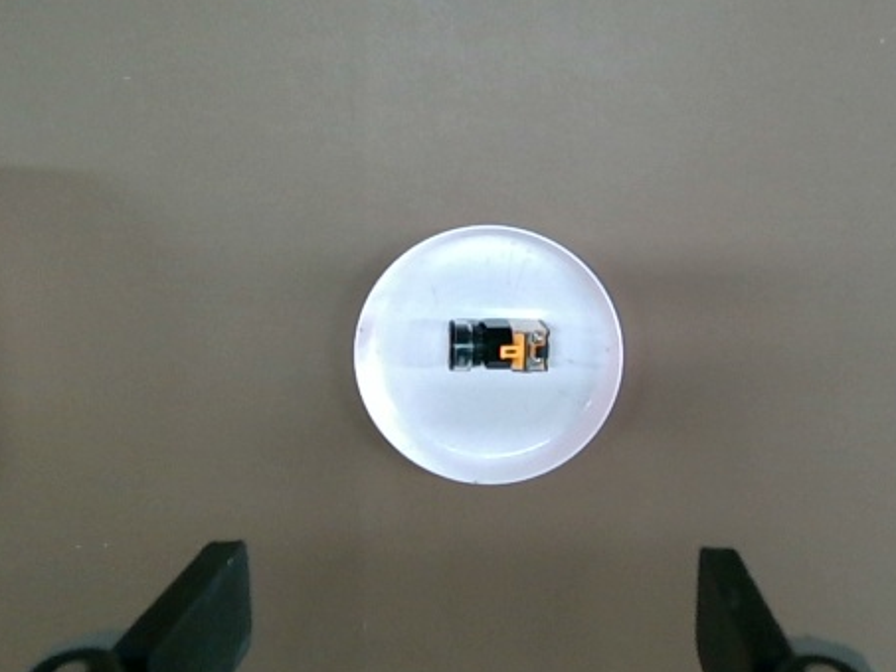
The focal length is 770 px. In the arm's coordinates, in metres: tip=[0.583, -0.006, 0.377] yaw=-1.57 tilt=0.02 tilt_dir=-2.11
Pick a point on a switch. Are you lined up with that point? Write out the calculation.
Switch: pixel (501, 346)
Going straight down, the gripper lands at: (503, 306)
Gap right in the image ~ -0.001 m
Gap up in the image ~ -0.029 m
Image right, in the arm's axes = (cos(yaw), sin(yaw)) = (cos(-1.57), sin(-1.57)) = (0.001, -1.000)
Image up, in the arm's axes = (-sin(yaw), cos(yaw)) = (1.000, 0.001)
Move = gap right * image right + gap up * image up = -0.001 * (0.001, -1.000) + (-0.029) * (1.000, 0.001) = (-0.029, 0.001) m
Target = tip + move = (0.583, -0.006) + (-0.029, 0.001) = (0.554, -0.005) m
Distance to move = sqrt((-0.029)**2 + 0.001**2) = 0.029 m
Lined up (within 0.02 m)? 0.029 >= 0.02, so no
